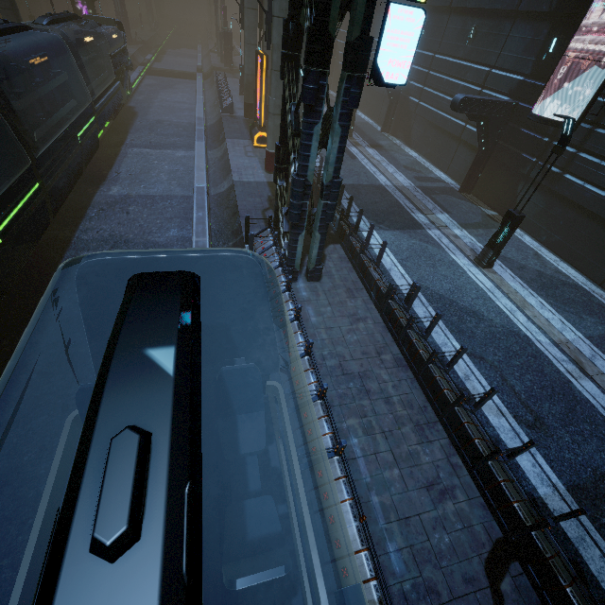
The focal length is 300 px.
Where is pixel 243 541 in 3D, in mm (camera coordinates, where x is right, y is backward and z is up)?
(-496, -2541, -2005)

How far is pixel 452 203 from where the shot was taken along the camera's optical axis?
17625 mm

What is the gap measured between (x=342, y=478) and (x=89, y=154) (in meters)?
18.7

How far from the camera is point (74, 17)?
56.2 ft

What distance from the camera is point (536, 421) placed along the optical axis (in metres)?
7.94

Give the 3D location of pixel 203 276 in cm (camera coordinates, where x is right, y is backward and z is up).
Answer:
(-117, -357, 31)

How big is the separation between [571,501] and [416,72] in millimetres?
27689

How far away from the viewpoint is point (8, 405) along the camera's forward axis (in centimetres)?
757

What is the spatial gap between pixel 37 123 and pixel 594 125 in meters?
23.1

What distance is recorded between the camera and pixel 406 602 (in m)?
5.10

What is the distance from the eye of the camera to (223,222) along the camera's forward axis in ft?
47.5

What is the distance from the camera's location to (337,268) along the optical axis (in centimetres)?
1160

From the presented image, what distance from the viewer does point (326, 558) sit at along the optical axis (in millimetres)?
5102

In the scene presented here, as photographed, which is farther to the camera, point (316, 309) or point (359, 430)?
point (316, 309)

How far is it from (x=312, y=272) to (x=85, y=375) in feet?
24.2

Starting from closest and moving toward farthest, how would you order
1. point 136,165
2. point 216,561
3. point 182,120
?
point 216,561 → point 136,165 → point 182,120

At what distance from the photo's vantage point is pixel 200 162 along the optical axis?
18.1 m

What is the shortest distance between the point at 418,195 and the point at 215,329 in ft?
56.5

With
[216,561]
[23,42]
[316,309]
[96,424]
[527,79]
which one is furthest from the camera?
[527,79]

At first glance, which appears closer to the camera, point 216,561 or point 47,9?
point 216,561

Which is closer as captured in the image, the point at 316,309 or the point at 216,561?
the point at 216,561

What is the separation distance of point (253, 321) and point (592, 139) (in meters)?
17.1

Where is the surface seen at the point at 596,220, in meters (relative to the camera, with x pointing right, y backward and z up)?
(12.70, -13.05, 3.53)
